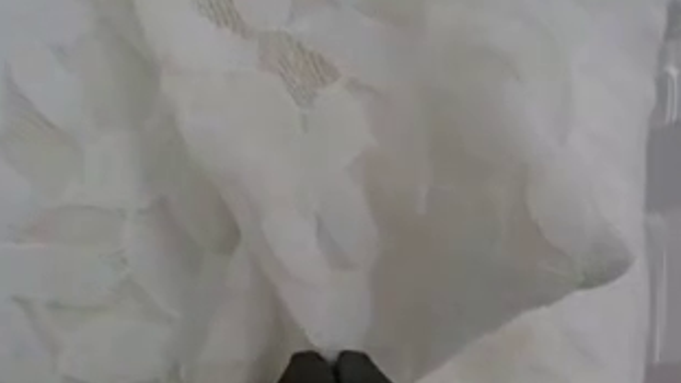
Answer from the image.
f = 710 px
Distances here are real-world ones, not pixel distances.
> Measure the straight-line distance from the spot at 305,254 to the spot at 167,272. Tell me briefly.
About 27 mm, straight-line.
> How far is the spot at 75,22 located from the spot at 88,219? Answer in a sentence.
My estimate is 32 mm.
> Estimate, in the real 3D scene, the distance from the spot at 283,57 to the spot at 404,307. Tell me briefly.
Best guess: 53 mm.
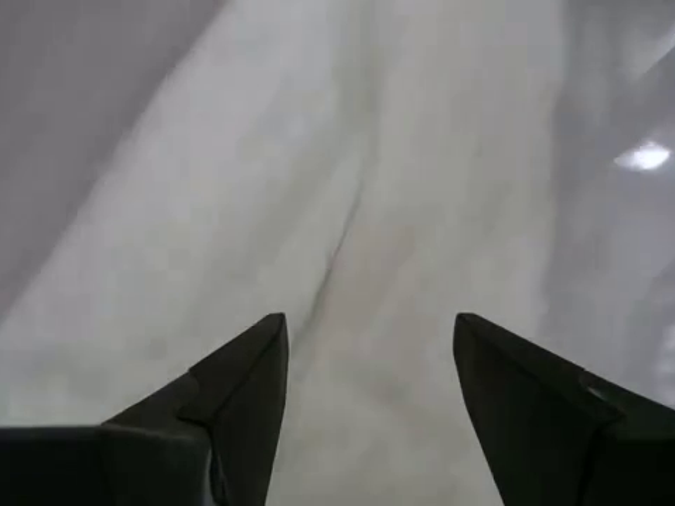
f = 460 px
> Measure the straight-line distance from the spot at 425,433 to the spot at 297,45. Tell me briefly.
About 237 mm, straight-line.
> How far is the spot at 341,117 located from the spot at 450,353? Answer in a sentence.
My estimate is 147 mm.
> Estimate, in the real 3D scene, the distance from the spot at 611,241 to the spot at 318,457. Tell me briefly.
Best guess: 222 mm.
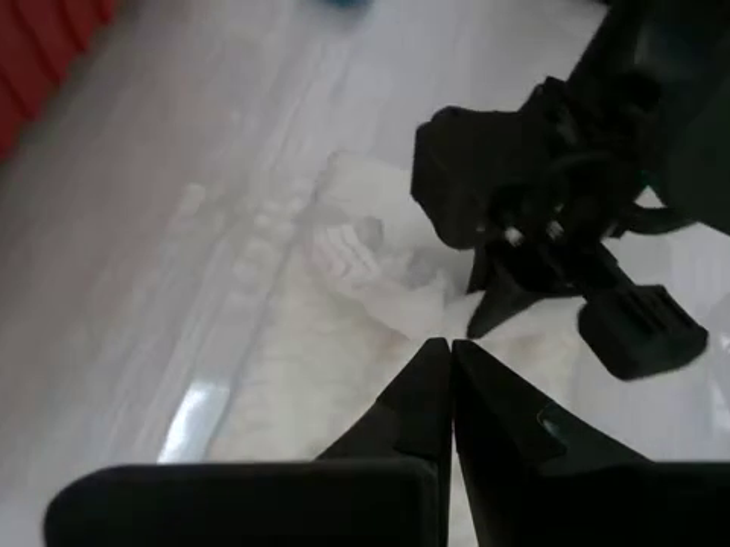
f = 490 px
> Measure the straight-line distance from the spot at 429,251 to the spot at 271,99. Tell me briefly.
About 183 mm, straight-line.
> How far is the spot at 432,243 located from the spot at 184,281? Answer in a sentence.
My estimate is 184 mm.
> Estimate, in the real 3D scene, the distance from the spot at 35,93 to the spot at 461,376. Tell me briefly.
Best guess: 361 mm.
